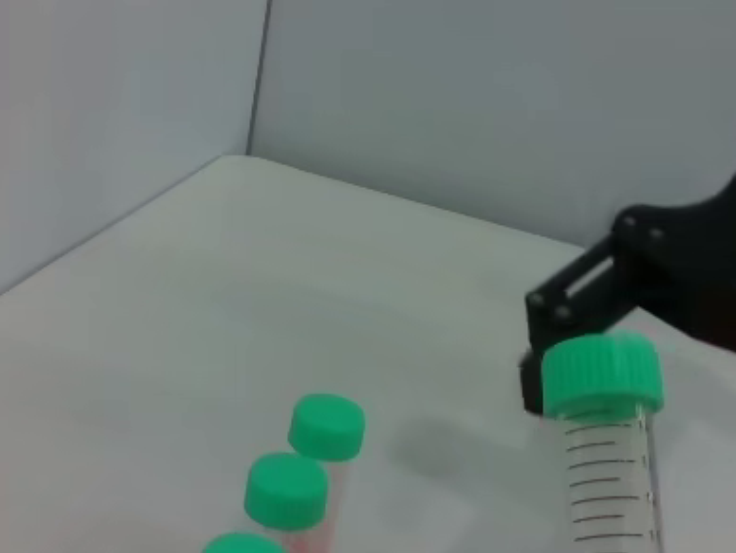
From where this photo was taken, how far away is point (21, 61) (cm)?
approximately 53.6 cm
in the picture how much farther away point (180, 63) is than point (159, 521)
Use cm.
approximately 26.6 cm
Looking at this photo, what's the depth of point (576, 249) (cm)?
approximately 80.3 cm
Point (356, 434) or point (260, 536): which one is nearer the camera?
point (260, 536)
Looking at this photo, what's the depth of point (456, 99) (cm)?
approximately 81.5 cm
